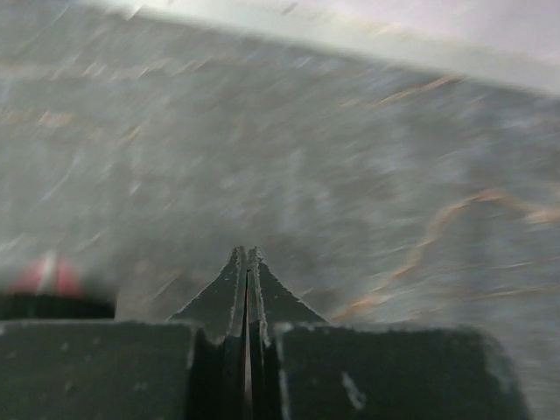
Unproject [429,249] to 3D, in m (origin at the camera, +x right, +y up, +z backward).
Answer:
(0.069, -0.019, -0.181)

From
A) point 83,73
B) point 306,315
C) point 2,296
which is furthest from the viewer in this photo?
point 83,73

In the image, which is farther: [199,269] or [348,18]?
[348,18]

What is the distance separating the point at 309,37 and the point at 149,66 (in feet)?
0.269

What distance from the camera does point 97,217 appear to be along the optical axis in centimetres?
16.6

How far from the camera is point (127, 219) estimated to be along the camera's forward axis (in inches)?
6.61

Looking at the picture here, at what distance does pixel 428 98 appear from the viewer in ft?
0.637

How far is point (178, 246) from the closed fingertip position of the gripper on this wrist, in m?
0.039

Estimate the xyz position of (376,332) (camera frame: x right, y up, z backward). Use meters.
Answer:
(0.009, -0.011, -0.034)

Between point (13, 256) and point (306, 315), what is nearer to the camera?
point (306, 315)

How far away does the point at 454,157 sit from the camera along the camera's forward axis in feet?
0.624

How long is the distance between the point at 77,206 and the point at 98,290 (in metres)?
0.040

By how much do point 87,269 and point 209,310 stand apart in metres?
0.106

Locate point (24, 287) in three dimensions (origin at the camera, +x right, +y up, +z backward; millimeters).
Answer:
(-113, -34, -158)

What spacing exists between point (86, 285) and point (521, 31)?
24.5cm

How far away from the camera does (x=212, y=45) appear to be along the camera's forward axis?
7.36 inches

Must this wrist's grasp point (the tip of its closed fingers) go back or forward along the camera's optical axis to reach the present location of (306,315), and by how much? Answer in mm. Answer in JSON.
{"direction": "back", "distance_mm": 67}

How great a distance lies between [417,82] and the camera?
0.195 m

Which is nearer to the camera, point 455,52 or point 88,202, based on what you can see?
point 88,202

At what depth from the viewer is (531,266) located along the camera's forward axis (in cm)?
18.6

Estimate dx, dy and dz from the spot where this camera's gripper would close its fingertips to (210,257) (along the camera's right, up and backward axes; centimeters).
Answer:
(-1.9, -0.4, -2.0)

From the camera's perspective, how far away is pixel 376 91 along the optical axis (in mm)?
192

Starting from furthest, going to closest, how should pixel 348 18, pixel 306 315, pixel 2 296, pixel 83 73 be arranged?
pixel 348 18 → pixel 83 73 → pixel 2 296 → pixel 306 315

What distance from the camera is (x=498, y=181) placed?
0.626 ft

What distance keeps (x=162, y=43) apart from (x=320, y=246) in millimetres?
126

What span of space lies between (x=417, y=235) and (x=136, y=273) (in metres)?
0.130

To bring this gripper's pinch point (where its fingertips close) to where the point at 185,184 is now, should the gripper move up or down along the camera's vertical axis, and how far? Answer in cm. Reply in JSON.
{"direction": "up", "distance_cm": 2.9}
